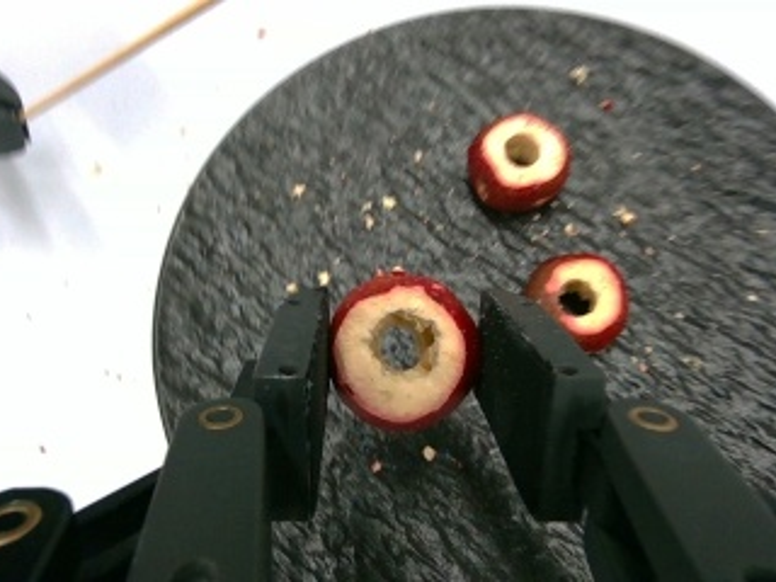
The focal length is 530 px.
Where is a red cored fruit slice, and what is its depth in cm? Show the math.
Pixel: (520, 156)
Opposite edges: (469, 162), (568, 162)
Apparent size = 568 - 469 = 99 px
Real size ≈ 3.0 cm
Depth = focal length · real size / apparent size = 530 · 3.0 / 99 = 16.1 cm
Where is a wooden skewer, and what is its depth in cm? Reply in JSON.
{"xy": [71, 88], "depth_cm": 23.9}
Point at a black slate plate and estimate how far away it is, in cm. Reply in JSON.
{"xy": [740, 255], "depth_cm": 15.4}
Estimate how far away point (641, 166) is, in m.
0.169
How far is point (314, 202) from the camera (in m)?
0.186
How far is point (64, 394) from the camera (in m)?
0.194
